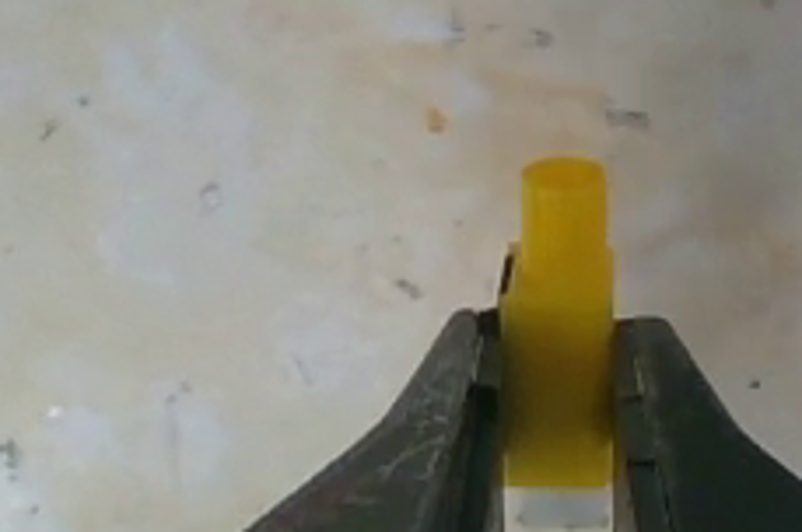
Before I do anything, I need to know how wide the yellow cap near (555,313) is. 0.011m
